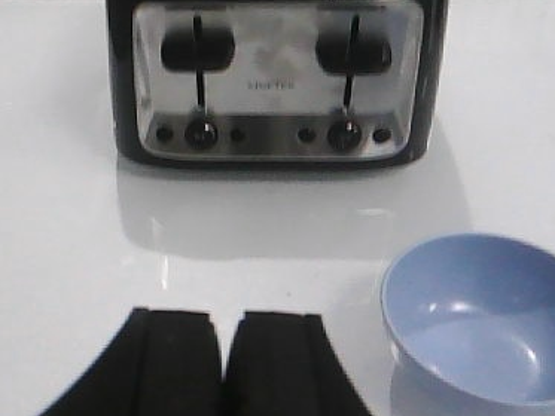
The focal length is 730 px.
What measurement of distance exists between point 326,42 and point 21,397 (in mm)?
325

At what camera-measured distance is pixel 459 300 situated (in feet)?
1.656

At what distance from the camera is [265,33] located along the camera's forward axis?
53.6cm

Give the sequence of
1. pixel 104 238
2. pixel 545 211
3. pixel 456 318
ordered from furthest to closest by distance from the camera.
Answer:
pixel 545 211 > pixel 104 238 > pixel 456 318

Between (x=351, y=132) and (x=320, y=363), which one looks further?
(x=351, y=132)

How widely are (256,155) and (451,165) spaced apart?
0.173 m

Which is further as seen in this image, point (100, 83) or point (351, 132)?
point (100, 83)

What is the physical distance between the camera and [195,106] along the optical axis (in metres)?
0.580

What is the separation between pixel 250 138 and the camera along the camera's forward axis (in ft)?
1.951

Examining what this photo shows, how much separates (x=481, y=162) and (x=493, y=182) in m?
0.028

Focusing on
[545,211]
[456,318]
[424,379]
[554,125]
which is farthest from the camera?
[554,125]

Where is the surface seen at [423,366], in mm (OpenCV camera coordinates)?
(80, 87, 412)

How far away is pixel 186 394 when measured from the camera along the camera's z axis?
93mm

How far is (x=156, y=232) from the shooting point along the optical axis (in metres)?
0.569

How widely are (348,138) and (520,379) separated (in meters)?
0.223

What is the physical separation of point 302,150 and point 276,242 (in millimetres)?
85

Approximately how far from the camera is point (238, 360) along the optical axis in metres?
0.101

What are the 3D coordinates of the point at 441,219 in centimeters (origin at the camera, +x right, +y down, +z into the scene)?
(12.9, 0.9, 58.9)

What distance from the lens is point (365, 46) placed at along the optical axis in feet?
1.783

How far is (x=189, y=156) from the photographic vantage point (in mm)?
597

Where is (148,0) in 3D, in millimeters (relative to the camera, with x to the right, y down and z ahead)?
(-93, -149, 518)

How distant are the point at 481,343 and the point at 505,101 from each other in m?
0.313

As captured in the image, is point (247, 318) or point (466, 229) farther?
point (466, 229)
